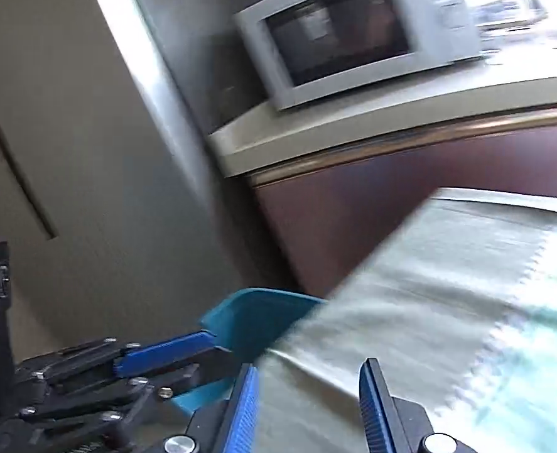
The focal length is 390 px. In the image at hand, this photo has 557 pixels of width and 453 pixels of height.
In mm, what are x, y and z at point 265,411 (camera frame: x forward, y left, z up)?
(246, 11, -128)

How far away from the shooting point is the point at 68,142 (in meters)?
0.666

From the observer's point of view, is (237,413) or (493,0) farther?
(493,0)

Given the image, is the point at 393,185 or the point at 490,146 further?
the point at 393,185

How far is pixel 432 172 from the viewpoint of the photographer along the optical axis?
558 mm

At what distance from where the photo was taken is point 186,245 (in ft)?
2.281

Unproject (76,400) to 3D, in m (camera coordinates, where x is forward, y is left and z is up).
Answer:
(0.142, 0.092, -0.074)

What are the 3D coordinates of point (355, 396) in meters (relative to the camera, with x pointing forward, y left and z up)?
(0.223, -0.048, -0.107)

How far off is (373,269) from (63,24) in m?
0.644

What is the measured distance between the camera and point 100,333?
1024 mm

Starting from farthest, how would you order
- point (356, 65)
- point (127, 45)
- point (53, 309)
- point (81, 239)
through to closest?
point (53, 309)
point (81, 239)
point (356, 65)
point (127, 45)

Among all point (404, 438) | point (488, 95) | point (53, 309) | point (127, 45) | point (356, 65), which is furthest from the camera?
point (53, 309)

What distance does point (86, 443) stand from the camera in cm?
11.3

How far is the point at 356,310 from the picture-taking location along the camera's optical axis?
0.300 meters

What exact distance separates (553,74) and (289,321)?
51.4cm

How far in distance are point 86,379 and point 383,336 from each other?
202 mm

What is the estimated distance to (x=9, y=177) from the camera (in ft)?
2.622

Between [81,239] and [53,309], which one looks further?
[53,309]

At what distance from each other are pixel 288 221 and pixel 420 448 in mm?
642

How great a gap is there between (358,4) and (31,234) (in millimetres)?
948

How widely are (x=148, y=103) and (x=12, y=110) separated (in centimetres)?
40.4

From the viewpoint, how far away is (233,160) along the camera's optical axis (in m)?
0.674

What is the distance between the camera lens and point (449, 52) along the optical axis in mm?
622
